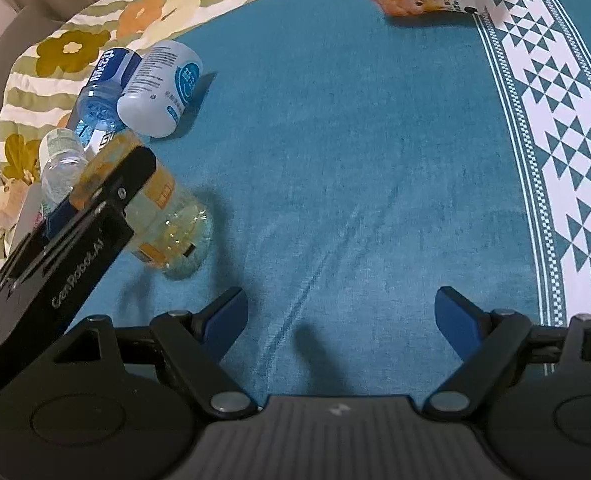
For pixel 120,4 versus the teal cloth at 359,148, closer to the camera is the teal cloth at 359,148.
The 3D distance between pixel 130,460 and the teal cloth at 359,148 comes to 20.3cm.
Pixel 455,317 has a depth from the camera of 11.0cm.
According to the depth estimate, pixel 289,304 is 20.3cm from the camera.
